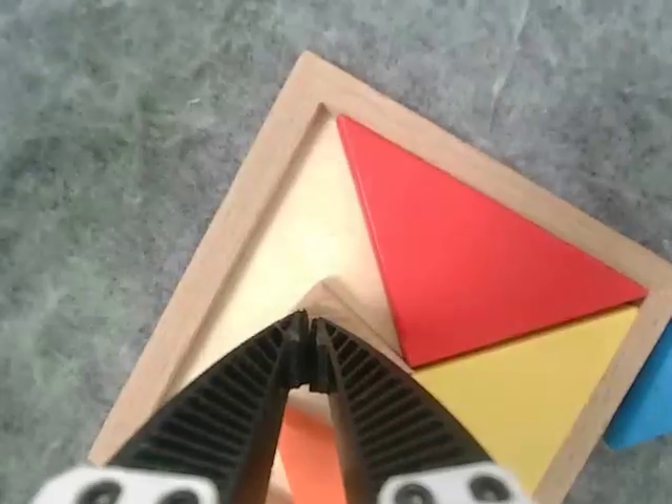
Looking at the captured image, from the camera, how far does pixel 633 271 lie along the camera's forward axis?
12.9 cm

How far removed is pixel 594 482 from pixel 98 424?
147mm

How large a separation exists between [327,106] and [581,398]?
0.10 m

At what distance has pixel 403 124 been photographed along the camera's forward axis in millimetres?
124

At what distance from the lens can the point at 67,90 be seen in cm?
12.8

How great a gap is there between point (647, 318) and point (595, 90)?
0.211 ft

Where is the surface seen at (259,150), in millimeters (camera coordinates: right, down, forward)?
(-18, -25, 123)

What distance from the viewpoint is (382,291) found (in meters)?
0.13

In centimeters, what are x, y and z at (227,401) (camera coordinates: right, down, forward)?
(-2.0, 3.0, 9.2)

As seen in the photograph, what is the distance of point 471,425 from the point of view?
0.428ft

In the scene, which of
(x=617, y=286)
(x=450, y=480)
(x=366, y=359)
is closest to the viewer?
(x=450, y=480)

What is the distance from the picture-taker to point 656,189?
0.14 meters

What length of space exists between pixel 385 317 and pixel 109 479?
7.9cm

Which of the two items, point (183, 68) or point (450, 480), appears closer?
point (450, 480)

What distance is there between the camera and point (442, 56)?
0.13 m

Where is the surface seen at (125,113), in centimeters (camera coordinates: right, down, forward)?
(-5.5, -3.6, 12.9)

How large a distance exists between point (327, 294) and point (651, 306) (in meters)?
0.09

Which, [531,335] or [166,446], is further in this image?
[531,335]

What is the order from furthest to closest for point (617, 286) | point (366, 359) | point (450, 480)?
point (617, 286)
point (366, 359)
point (450, 480)

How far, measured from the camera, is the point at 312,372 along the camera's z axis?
0.381ft

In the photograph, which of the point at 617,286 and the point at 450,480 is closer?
the point at 450,480

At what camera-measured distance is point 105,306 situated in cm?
13.3
